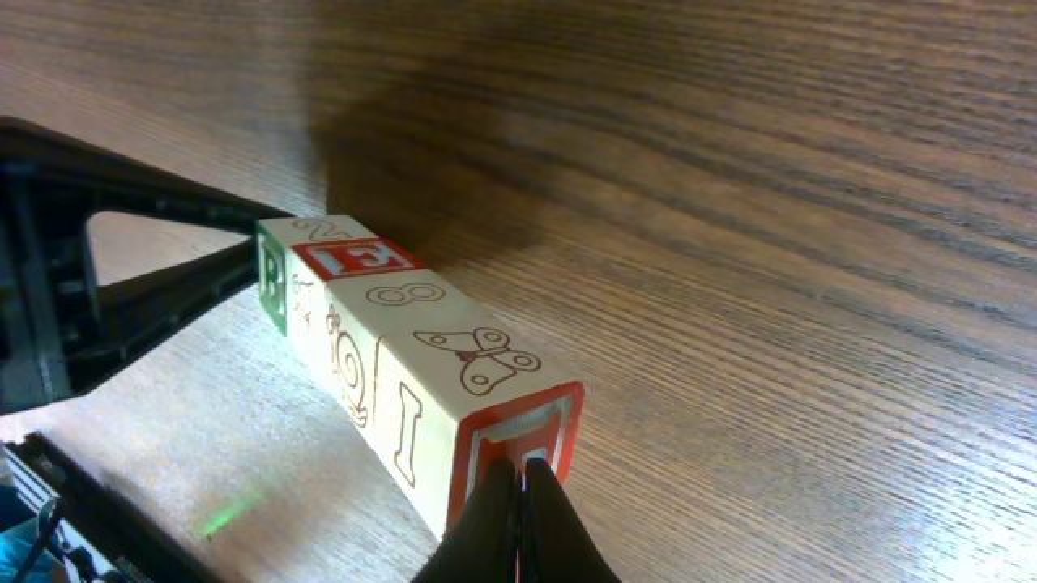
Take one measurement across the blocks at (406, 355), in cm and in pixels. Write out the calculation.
Real span ≈ 3.9 cm
Edges: (341, 406), (475, 302)
Apparent span = √((475 − 341)² + (406 − 302)²) = 170 px
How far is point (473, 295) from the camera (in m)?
0.169
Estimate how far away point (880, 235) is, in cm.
11.0
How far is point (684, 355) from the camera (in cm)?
13.9
